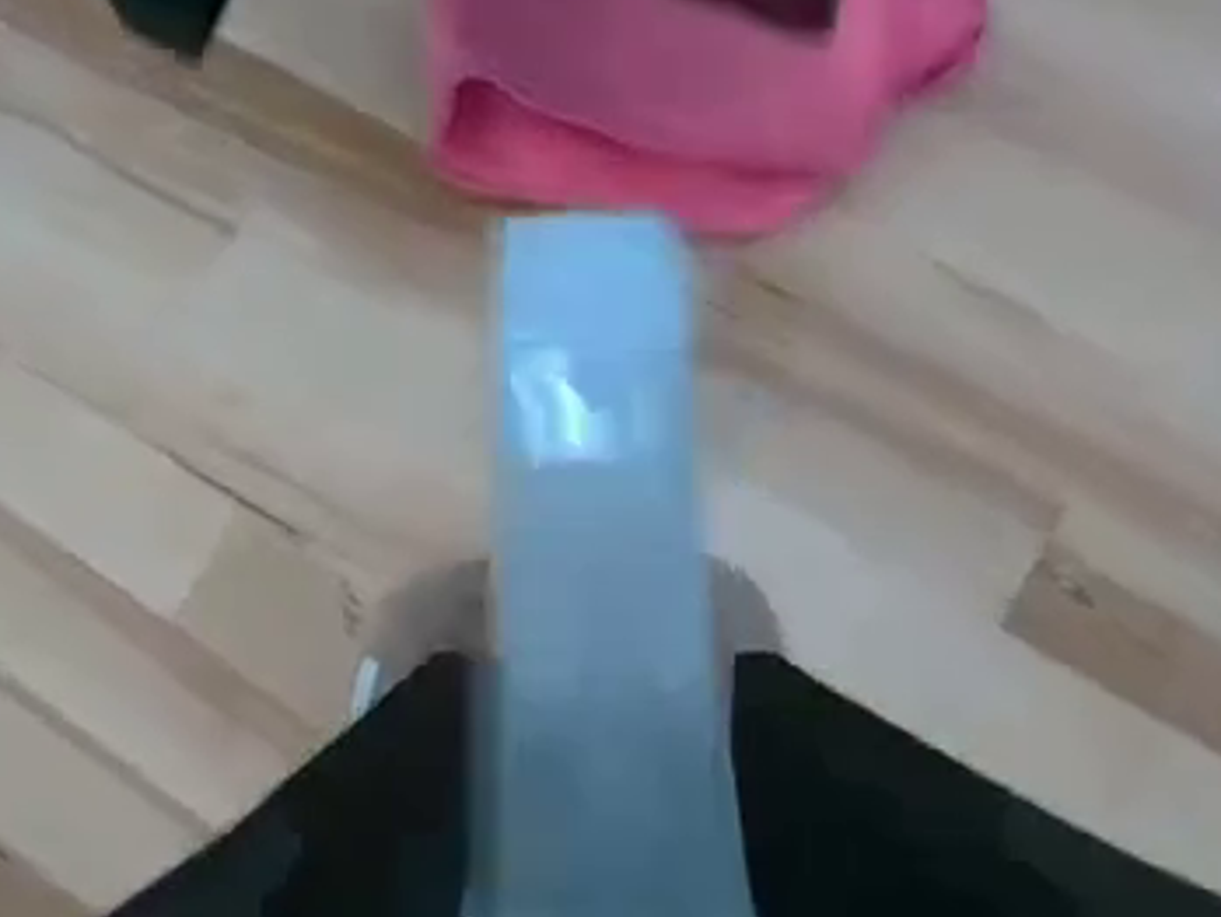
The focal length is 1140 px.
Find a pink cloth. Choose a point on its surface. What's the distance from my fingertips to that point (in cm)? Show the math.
Where the fingertips would meet: at (614, 706), depth ≈ 10.9 cm
Pink cloth: at (624, 96), depth ≈ 34.9 cm
Forward = object depth - fingertip depth = 34.9 - 10.9 = 24.0 cm
Right of the fingertips ≈ 2.6 cm
Down from the fingertips ≈ -14.7 cm
Distance = √(forward² + right² + down²) = √(24.0² + 2.6² + (-14.7)²) = 28.3 cm
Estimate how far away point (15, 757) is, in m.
0.368
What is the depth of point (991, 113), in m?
0.349
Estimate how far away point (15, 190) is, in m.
0.402
